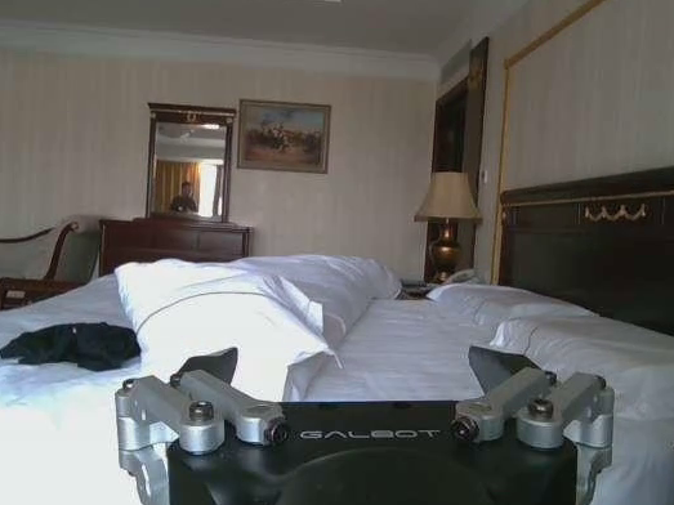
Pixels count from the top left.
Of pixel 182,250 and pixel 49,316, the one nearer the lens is pixel 49,316.
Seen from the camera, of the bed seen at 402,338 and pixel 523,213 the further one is pixel 523,213.
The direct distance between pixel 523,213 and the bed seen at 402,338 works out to 1.2 metres.
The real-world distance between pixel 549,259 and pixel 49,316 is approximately 2.0 metres.
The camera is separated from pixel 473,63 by 3.5 metres.
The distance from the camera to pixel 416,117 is 4.5 metres.
